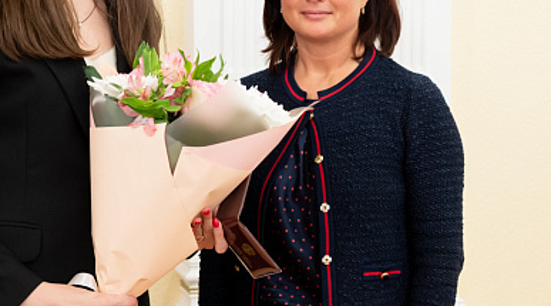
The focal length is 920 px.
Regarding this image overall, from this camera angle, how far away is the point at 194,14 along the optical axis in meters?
2.25

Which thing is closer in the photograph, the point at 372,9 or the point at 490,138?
the point at 372,9

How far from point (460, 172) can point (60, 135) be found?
0.70 metres

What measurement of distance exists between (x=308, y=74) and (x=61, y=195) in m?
0.51

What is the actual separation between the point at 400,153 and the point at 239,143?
0.41m

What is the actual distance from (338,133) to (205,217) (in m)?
0.28

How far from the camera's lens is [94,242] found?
1449mm

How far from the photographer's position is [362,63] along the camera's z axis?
1.69 m

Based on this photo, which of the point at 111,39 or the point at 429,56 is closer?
the point at 111,39

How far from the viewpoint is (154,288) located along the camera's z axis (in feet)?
7.89

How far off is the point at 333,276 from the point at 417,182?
0.22 meters

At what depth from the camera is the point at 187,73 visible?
1388mm

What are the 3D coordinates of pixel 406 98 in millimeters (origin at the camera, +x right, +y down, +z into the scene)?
(231, -96, 1643)

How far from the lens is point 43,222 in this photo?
149 cm

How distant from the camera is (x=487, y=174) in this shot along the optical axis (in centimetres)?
260

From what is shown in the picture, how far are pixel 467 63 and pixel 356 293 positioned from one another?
1134mm

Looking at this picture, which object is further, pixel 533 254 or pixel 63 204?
pixel 533 254

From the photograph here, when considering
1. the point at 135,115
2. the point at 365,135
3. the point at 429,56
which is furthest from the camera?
the point at 429,56

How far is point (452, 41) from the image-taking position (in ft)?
8.28

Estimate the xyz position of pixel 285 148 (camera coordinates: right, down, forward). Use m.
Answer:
(0.02, -0.01, 1.64)

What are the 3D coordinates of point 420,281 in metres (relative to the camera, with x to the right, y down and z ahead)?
(0.25, 0.22, 1.63)

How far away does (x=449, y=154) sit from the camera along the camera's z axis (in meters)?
1.63

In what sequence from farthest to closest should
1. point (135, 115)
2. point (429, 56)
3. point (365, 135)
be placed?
point (429, 56) → point (365, 135) → point (135, 115)
